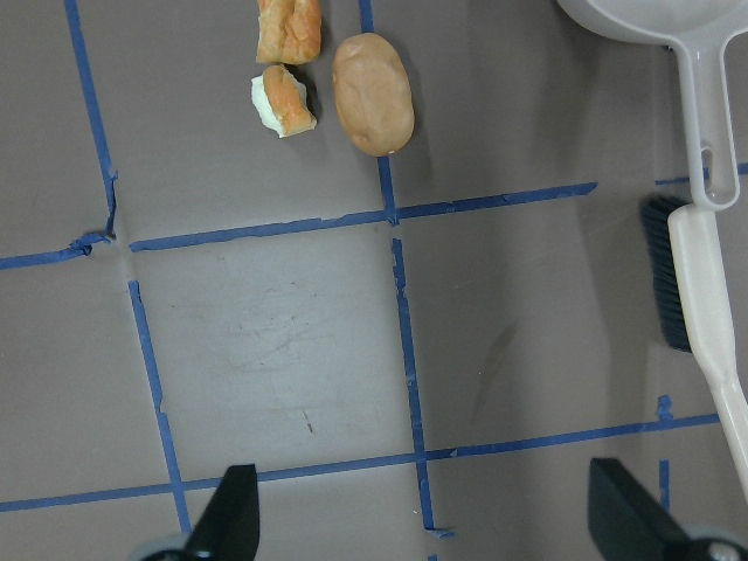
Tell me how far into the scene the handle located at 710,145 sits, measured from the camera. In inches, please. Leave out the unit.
15.8
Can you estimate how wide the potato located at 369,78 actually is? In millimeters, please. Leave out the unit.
57
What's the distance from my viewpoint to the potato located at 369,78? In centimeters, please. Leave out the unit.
40.2
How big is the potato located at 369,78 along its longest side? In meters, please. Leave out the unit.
0.092
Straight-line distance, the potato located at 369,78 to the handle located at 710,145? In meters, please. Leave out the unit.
0.257
